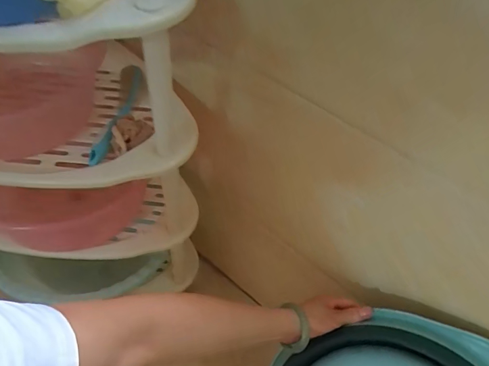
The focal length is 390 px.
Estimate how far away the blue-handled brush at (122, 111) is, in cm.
58.3
